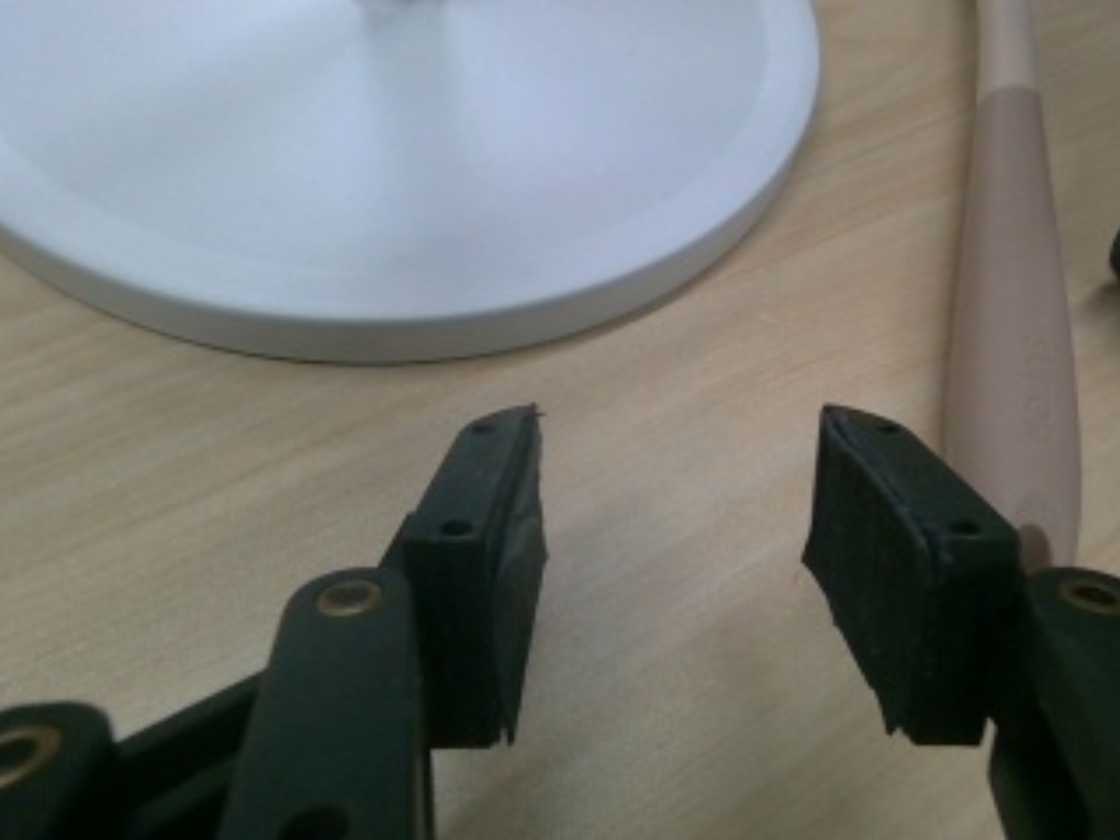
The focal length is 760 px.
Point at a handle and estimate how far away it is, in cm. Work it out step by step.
Location: (1013, 295)
Opposite edges: (953, 285), (1065, 285)
Apparent size = 1065 - 953 = 112 px
Real size: about 2.3 cm
Distance = focal length * real size / apparent size = 760 * 2.3 / 112 = 15.6 cm
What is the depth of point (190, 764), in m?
0.064
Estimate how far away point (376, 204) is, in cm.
14.6
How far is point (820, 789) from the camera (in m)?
0.115
